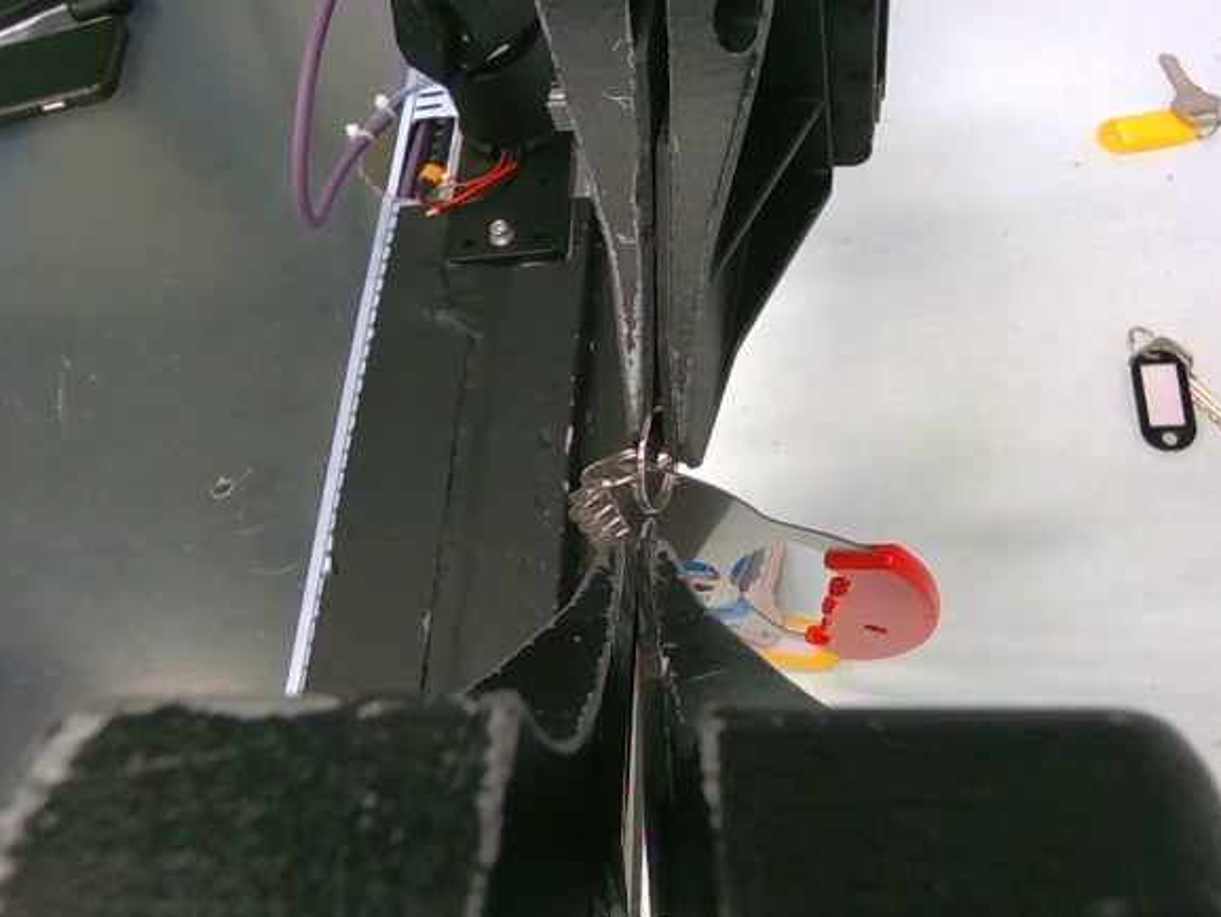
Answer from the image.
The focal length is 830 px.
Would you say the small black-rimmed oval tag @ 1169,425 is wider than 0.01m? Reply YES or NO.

YES

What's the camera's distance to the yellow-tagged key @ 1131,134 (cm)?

Around 41.9cm

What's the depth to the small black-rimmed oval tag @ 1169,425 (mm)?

Around 357mm

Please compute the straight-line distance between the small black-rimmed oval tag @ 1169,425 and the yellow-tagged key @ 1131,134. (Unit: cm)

Around 16.6cm

